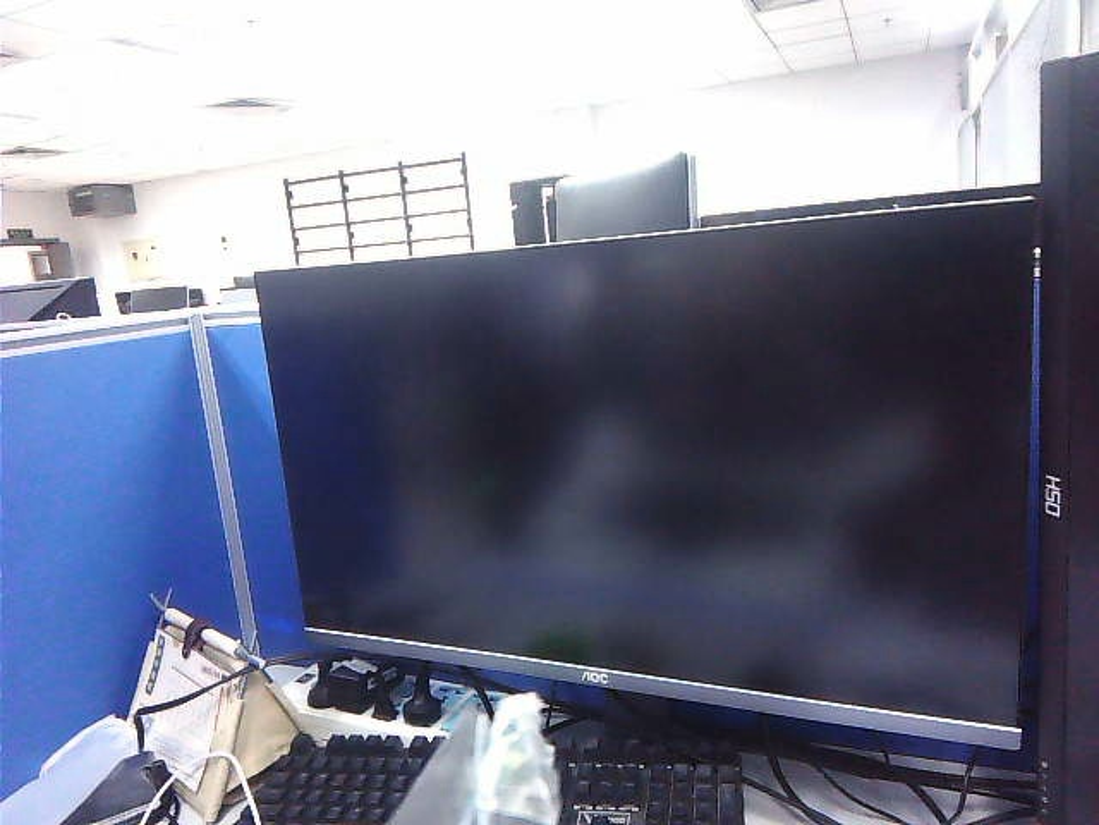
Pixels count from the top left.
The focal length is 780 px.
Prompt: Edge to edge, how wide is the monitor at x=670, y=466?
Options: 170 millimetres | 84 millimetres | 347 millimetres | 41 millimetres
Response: 347 millimetres

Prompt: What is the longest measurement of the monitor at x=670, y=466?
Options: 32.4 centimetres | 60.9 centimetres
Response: 60.9 centimetres

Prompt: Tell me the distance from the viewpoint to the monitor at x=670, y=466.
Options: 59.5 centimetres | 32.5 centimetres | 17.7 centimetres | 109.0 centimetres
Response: 59.5 centimetres

